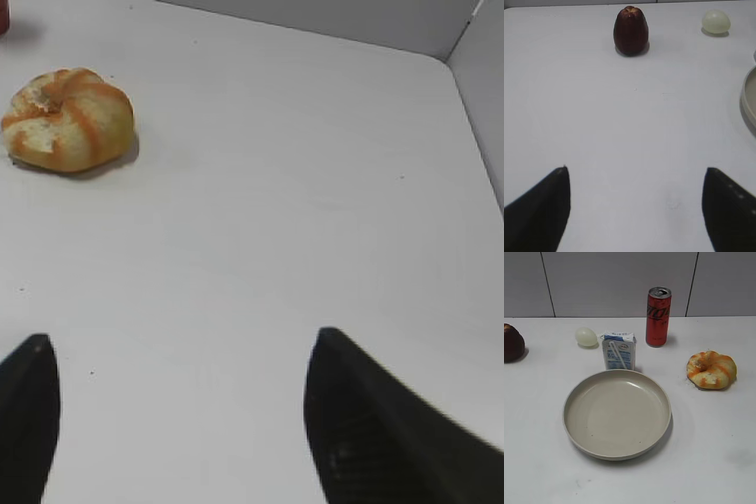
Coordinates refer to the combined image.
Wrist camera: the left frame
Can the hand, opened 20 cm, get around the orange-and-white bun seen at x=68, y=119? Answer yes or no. yes
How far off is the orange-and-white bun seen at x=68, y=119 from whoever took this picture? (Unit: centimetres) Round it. around 43 cm
